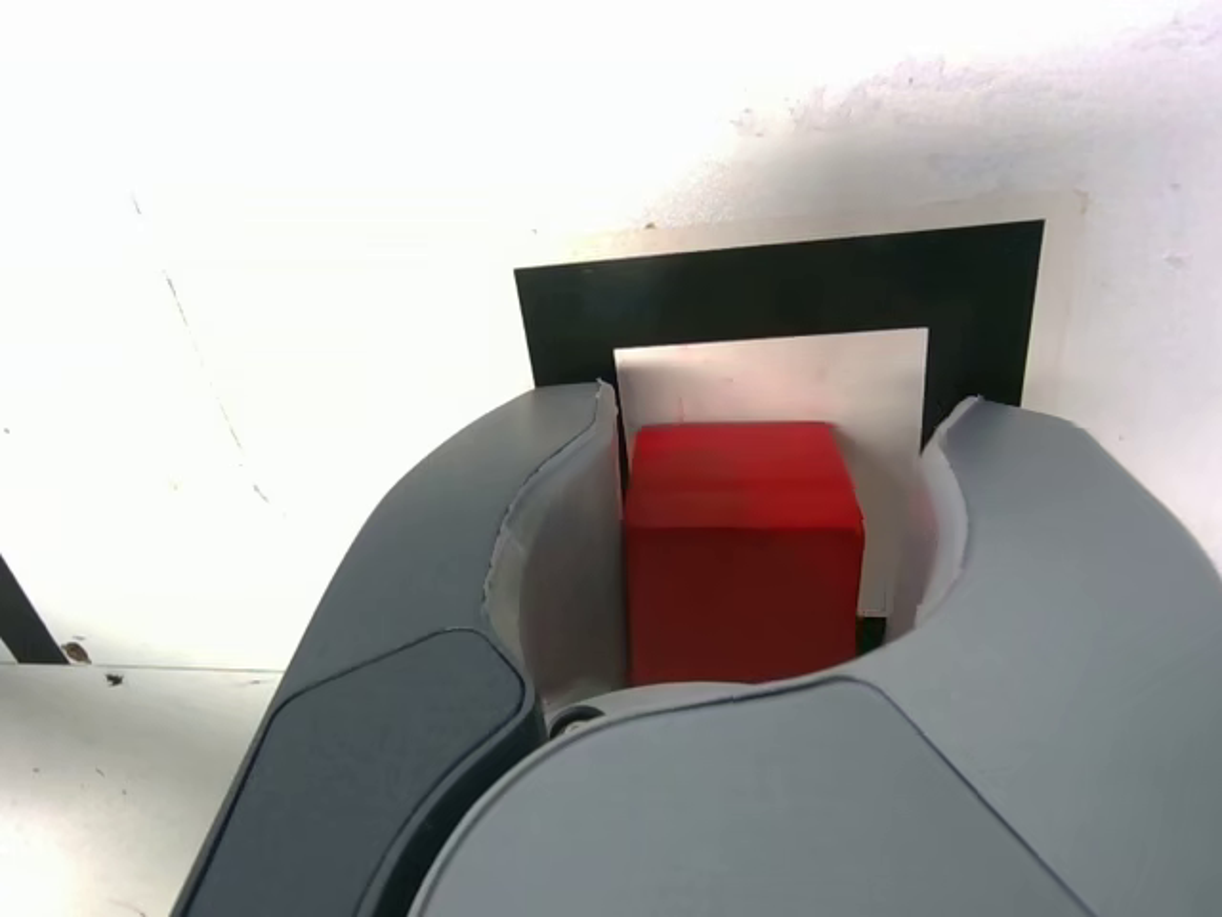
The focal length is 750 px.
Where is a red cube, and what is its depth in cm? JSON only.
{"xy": [745, 535], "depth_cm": 12.3}
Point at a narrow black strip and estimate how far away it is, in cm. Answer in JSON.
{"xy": [27, 639], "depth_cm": 23.0}
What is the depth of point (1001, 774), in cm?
5.3
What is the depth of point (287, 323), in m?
0.16
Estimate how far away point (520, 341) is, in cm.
15.6
